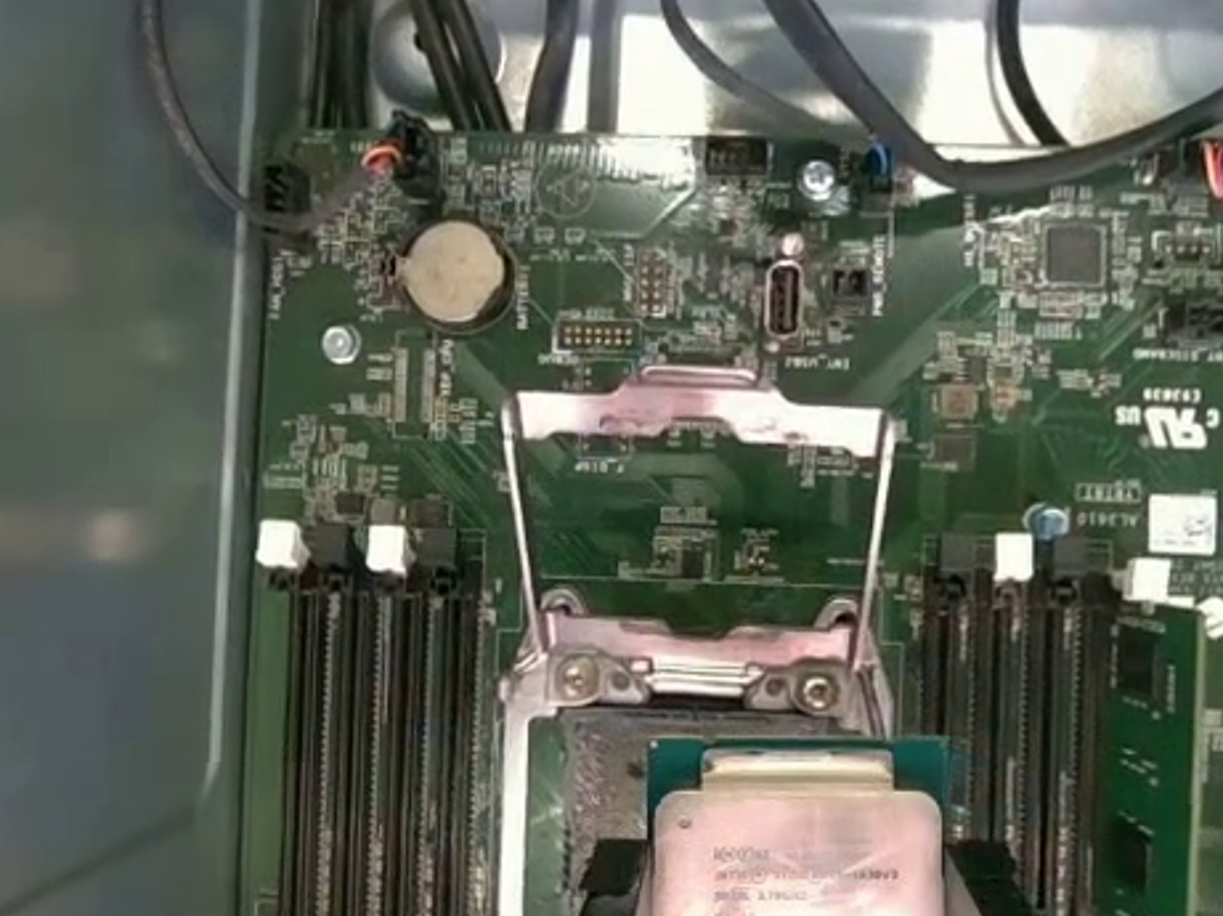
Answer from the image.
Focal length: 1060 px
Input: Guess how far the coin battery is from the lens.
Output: about 20.5cm
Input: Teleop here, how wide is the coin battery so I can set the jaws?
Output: about 2.3cm
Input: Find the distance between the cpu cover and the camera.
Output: about 20.7cm
